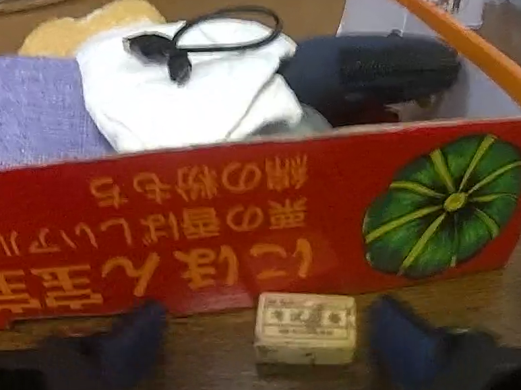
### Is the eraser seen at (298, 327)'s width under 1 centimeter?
No

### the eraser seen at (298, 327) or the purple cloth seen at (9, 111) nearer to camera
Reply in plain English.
The eraser is in front.

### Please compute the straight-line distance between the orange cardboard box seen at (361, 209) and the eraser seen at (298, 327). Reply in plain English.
About 4.1 centimeters, straight-line.

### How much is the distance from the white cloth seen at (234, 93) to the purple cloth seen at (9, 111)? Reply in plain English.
9.3 centimeters or so.

